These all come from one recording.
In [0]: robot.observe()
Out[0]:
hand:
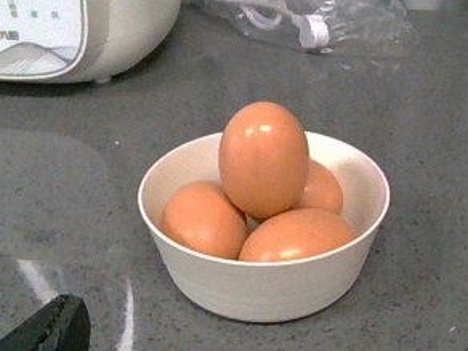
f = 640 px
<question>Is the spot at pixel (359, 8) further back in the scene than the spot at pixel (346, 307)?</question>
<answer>yes</answer>
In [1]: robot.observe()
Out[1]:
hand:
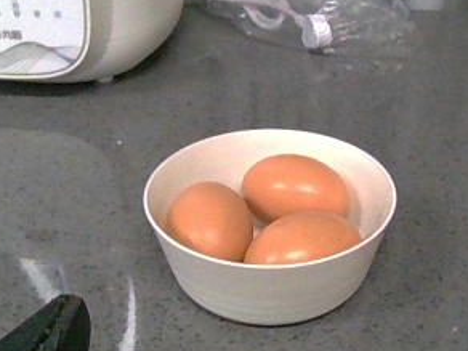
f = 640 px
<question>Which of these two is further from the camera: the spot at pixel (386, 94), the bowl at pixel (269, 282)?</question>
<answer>the spot at pixel (386, 94)</answer>
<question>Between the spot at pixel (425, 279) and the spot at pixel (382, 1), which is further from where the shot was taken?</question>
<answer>the spot at pixel (382, 1)</answer>
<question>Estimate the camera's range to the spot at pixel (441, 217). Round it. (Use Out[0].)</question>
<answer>36 cm</answer>
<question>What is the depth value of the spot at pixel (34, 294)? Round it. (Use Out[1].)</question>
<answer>32 cm</answer>
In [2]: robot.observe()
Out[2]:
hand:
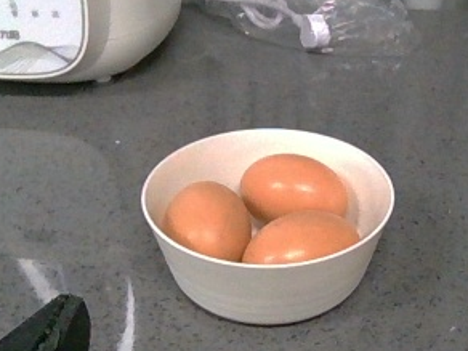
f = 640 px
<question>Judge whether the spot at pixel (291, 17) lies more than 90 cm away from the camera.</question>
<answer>no</answer>
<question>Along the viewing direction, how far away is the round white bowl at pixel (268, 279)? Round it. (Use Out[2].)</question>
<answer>26 cm</answer>
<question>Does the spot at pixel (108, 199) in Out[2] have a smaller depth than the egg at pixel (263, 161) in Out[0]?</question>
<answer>no</answer>
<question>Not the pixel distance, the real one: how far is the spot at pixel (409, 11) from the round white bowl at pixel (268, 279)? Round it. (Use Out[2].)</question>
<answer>53 cm</answer>
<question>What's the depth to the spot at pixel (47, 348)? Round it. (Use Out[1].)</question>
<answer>9 cm</answer>
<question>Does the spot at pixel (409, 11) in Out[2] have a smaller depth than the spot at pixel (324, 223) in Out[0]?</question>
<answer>no</answer>
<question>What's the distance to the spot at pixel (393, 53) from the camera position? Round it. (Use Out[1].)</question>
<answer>59 cm</answer>
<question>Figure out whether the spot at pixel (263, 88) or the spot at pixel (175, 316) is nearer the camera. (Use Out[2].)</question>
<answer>the spot at pixel (175, 316)</answer>
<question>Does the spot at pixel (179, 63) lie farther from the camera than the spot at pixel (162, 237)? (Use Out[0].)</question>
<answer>yes</answer>
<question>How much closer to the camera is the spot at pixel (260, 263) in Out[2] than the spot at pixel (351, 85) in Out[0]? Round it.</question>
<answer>25 cm</answer>
